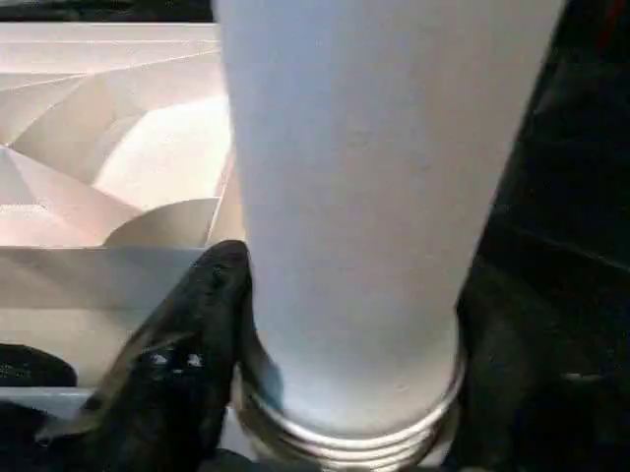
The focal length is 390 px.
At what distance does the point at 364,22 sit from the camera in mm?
38

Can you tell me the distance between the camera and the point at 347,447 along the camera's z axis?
0.258ft

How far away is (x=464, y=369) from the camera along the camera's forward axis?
8.0 cm

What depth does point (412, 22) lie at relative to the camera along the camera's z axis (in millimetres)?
38

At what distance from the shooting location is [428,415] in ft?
0.259

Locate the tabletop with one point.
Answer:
(109,147)

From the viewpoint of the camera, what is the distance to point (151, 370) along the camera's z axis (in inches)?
2.49

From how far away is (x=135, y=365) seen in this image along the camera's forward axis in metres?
0.063
